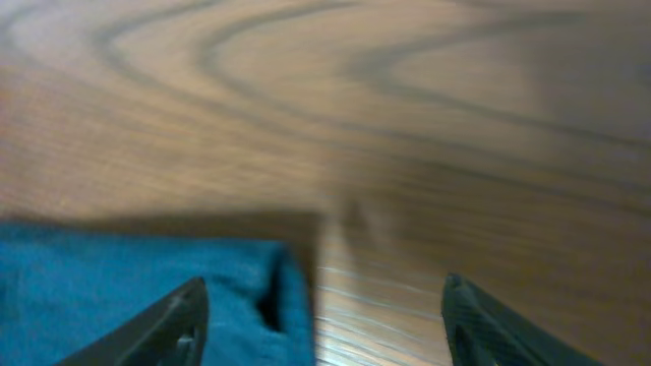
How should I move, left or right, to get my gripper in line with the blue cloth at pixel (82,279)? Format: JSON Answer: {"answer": "left"}
